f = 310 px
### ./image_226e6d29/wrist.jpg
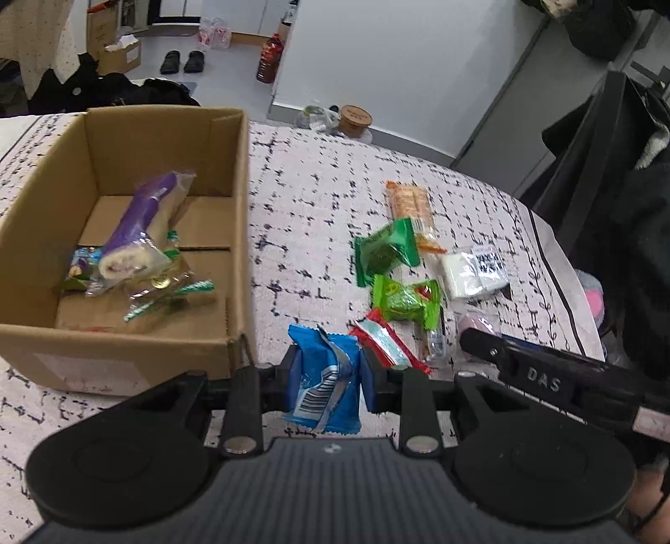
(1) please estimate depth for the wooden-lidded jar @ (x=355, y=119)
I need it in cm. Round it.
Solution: about 110 centimeters
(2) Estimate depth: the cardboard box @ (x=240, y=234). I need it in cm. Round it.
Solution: about 15 centimeters
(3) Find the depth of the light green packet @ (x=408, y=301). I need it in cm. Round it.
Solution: about 24 centimeters
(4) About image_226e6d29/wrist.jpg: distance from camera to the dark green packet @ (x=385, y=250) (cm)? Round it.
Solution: about 25 centimeters
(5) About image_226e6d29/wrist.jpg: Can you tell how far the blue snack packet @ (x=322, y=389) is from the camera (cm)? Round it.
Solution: about 13 centimeters
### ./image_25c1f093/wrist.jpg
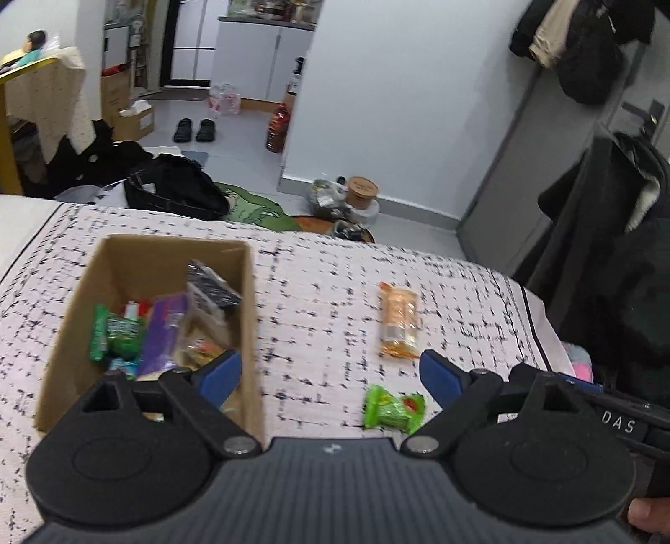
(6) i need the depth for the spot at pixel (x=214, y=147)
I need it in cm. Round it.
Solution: about 155 centimeters
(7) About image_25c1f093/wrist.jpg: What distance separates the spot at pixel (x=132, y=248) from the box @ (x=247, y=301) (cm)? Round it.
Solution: about 14 centimeters
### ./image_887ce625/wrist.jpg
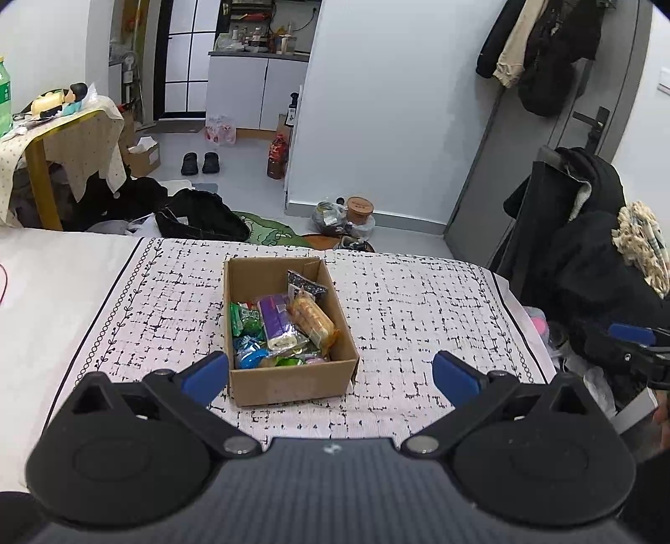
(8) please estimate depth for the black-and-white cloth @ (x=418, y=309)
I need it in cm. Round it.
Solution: about 56 centimeters
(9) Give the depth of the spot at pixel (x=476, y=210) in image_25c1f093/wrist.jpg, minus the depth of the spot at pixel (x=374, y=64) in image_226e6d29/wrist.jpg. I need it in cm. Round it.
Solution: 34 centimeters
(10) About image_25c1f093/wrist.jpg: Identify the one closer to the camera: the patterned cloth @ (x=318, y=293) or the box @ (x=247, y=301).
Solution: the box
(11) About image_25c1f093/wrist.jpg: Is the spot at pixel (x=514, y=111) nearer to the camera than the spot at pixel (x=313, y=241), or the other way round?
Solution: the spot at pixel (x=313, y=241)
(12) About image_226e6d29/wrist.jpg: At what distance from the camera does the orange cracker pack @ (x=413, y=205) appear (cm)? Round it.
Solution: about 30 centimeters
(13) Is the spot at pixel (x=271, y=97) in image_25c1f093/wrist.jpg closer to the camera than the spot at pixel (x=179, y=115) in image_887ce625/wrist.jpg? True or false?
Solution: true
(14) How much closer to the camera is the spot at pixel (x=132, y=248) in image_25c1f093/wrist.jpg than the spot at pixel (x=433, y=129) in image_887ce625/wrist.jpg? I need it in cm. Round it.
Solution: 107 centimeters
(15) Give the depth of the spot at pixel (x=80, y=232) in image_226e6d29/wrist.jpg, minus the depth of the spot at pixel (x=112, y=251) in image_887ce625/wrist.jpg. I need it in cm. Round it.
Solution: -33 centimeters
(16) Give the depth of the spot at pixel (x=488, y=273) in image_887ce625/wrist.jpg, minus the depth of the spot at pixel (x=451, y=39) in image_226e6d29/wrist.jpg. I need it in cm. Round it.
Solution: -22 centimeters
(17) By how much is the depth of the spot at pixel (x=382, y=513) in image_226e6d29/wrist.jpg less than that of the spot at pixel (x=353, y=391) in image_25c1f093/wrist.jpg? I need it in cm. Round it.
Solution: 25 centimeters
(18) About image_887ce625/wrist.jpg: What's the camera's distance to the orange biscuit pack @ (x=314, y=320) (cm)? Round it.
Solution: about 41 centimeters
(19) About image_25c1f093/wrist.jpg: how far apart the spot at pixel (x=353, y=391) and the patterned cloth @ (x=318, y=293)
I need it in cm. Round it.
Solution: about 13 centimeters
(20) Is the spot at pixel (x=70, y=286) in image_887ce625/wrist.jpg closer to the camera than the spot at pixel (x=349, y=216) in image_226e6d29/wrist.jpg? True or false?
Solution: false
